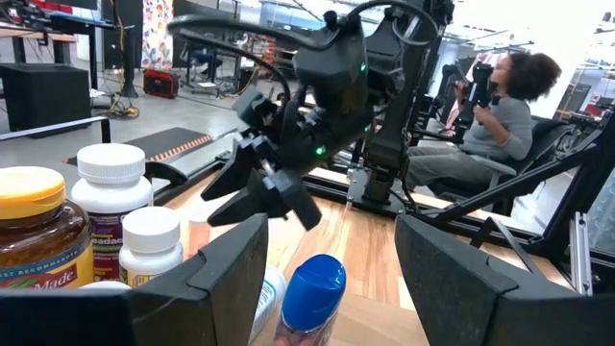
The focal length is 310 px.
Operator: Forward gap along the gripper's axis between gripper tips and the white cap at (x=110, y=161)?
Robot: ~14.6 cm.
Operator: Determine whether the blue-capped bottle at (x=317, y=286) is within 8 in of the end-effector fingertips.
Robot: Yes.
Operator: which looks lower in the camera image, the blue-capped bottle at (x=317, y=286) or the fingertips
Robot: The blue-capped bottle at (x=317, y=286).
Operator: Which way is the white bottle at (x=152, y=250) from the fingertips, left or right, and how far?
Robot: Left 13.4 cm.
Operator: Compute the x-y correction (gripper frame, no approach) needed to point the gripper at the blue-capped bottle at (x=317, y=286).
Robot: Left 0.5 cm, down 9.4 cm.
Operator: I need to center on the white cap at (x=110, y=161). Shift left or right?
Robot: Left.
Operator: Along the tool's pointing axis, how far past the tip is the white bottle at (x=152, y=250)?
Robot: ~11.2 cm.
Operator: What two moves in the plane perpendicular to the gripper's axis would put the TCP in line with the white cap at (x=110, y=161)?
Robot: Left 17.5 cm, down 2.1 cm.
